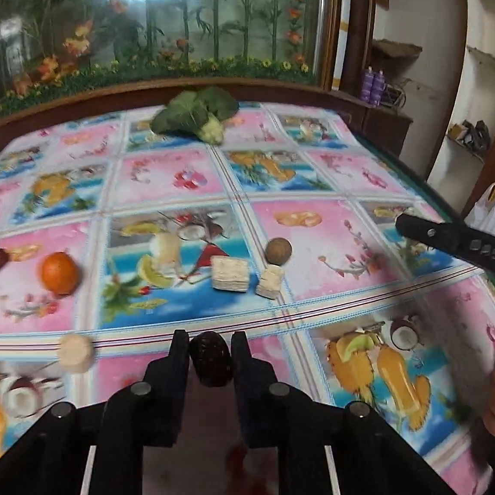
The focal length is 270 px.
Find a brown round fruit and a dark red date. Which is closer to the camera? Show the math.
Brown round fruit: at (278, 250), depth ≈ 20.7 cm
Dark red date: at (211, 359), depth ≈ 10.9 cm
Depths: 10.9 < 20.7
Closer: dark red date
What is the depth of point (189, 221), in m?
0.254
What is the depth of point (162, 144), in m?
0.391
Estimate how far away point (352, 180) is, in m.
0.336
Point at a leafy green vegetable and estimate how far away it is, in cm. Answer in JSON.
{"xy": [197, 113], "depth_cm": 36.1}
